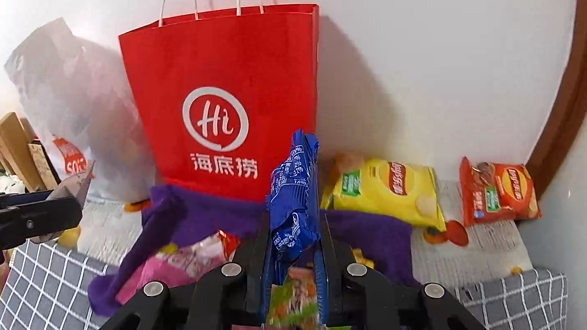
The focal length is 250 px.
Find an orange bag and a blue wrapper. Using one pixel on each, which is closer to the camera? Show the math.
Orange bag: at (496, 191), depth ≈ 32.7 cm
Blue wrapper: at (292, 202), depth ≈ 9.8 cm
Comparison: 9.8 < 32.7
Answer: blue wrapper
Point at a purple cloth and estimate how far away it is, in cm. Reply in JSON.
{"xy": [182, 217], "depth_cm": 34.6}
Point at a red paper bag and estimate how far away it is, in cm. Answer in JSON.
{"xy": [223, 87], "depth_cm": 25.1}
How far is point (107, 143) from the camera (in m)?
0.294
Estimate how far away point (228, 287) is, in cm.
7.2
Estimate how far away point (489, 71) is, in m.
0.287
